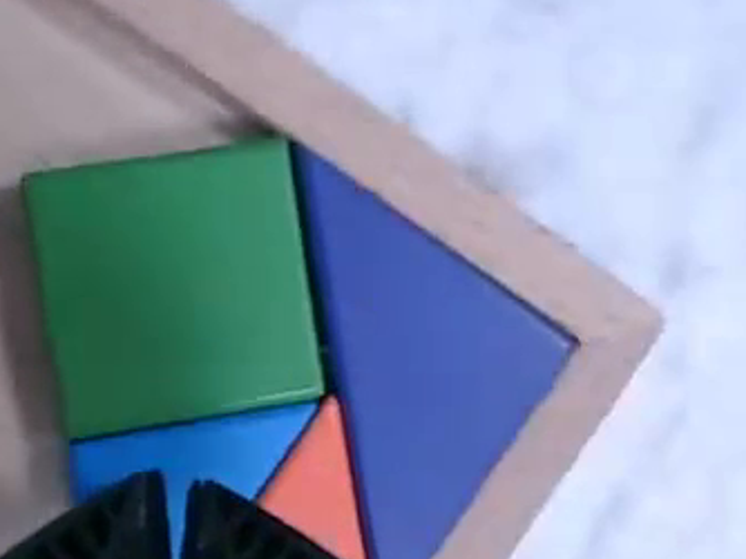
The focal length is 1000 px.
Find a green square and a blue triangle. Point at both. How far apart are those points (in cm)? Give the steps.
Green square: at (168, 256), depth ≈ 13.3 cm
Blue triangle: at (441, 361), depth ≈ 13.6 cm
Difference across the image ≈ 3.9 cm
Depth difference = 13.6 - 13.3 = 0.3 cm
Total distance = √(difference across the image² + depth difference²) = √(3.9² + 0.3²) = 3.9 cm
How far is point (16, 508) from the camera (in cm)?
14.0
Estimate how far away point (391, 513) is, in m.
0.136
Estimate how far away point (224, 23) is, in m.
0.135
